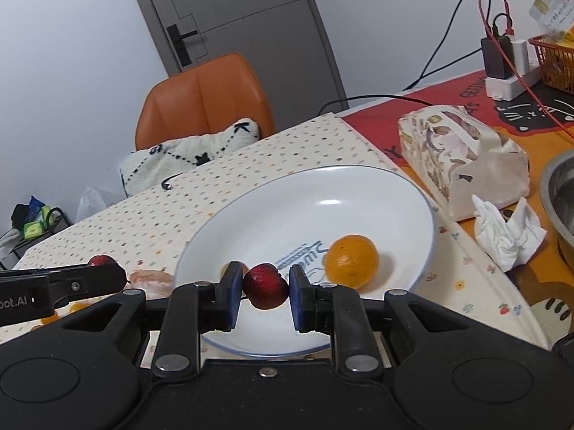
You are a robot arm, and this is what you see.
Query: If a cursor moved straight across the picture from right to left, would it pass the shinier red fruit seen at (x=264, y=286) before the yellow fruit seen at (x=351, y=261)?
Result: no
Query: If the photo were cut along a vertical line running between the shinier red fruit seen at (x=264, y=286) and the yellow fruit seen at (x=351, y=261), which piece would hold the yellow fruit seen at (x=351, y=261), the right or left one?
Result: right
